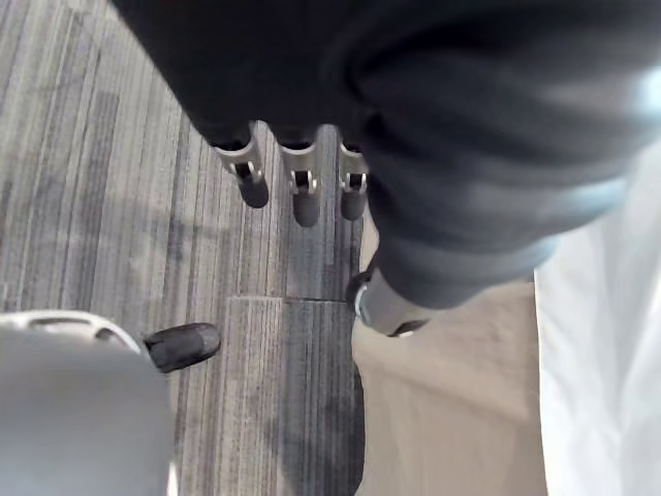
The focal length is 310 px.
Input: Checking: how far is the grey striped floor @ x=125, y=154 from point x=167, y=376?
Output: Around 362 millimetres, point to point.
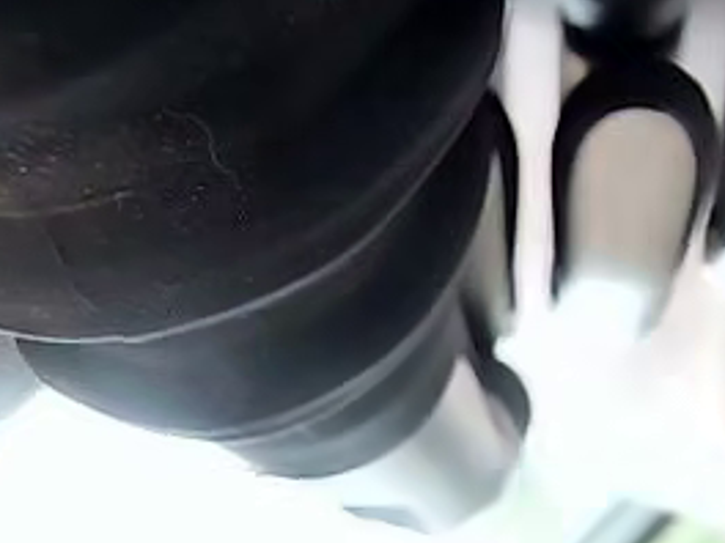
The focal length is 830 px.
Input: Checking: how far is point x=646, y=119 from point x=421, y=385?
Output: Around 36 millimetres, point to point.
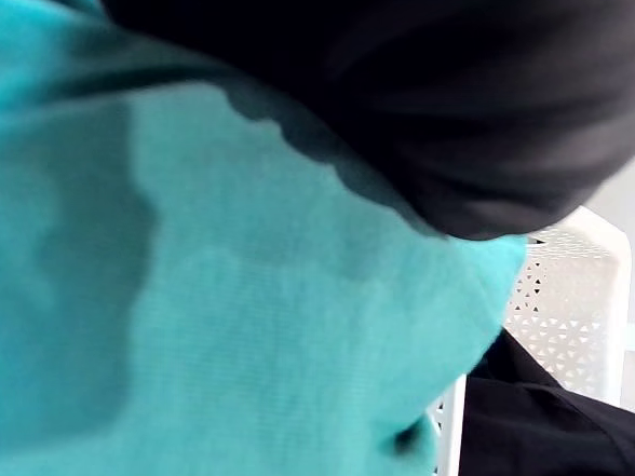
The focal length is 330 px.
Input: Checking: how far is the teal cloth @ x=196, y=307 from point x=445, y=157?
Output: Around 56 millimetres, point to point.
